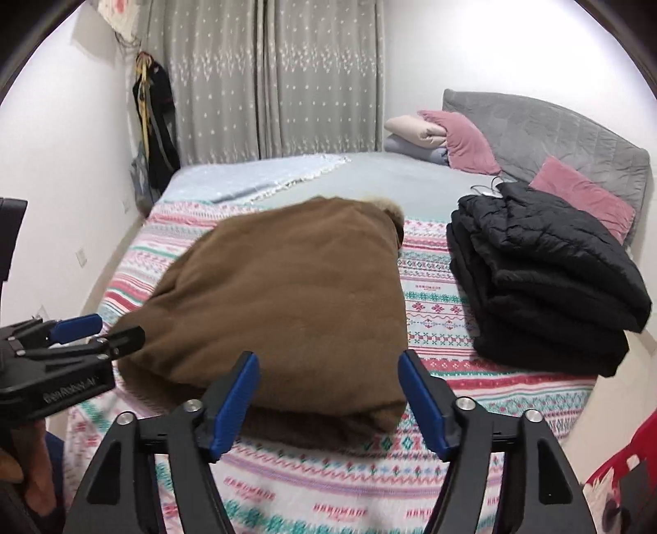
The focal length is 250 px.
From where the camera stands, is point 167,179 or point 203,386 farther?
point 167,179

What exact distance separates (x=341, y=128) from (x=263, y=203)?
7.153 feet

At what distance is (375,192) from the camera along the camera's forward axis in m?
0.805

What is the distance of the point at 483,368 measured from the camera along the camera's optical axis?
0.251m

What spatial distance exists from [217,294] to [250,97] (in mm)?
2427

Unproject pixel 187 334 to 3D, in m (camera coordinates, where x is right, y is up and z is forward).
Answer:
(-0.111, -0.038, 0.172)

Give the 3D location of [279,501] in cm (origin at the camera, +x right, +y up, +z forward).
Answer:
(-3.8, -16.2, 13.6)

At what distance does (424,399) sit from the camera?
8.3 centimetres

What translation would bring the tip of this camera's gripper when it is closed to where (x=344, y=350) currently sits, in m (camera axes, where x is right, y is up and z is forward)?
(0.009, -0.008, 0.043)

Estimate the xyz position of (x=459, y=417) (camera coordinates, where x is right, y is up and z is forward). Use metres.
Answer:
(0.043, -0.044, 0.069)

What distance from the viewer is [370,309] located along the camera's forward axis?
0.210 m

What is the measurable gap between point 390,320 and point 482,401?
14.4cm

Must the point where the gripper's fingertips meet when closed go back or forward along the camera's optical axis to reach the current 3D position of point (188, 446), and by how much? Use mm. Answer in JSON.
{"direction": "back", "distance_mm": 76}

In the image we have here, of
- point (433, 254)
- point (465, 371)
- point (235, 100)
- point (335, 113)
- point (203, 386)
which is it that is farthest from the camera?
point (335, 113)

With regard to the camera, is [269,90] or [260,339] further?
[269,90]

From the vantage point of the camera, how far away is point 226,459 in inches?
6.28

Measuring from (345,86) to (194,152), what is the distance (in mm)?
1641

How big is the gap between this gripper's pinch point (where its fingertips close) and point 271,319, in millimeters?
75

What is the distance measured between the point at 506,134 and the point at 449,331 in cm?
179.6

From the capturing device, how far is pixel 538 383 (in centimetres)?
21.8

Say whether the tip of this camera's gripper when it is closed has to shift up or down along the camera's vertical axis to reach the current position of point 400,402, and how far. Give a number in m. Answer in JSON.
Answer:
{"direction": "down", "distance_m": 0.043}

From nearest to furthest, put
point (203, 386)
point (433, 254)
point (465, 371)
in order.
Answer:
point (203, 386)
point (465, 371)
point (433, 254)

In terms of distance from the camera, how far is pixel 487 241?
282mm

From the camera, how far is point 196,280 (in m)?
0.224

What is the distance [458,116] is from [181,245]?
189.7 centimetres

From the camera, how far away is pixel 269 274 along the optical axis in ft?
0.773

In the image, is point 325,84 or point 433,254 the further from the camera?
point 325,84
